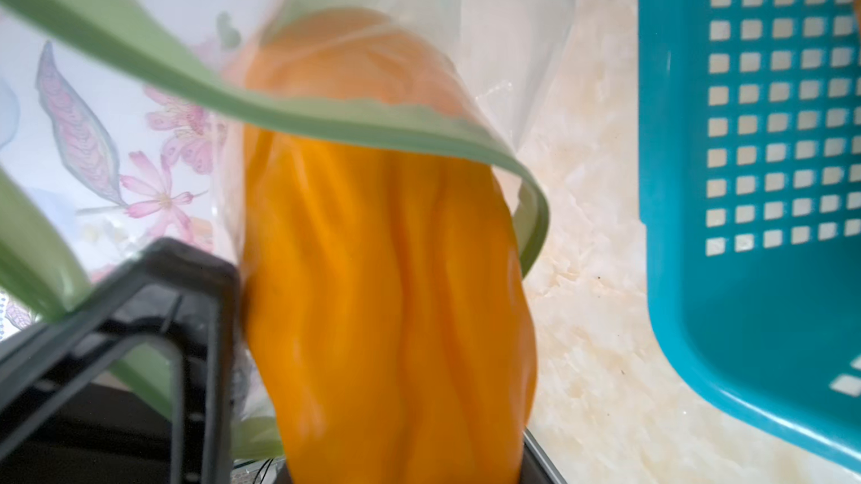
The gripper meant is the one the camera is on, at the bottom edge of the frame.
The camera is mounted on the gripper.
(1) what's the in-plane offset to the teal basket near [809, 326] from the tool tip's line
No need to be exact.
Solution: 14 cm right, 0 cm up
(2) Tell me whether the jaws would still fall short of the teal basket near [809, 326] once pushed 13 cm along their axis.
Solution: no
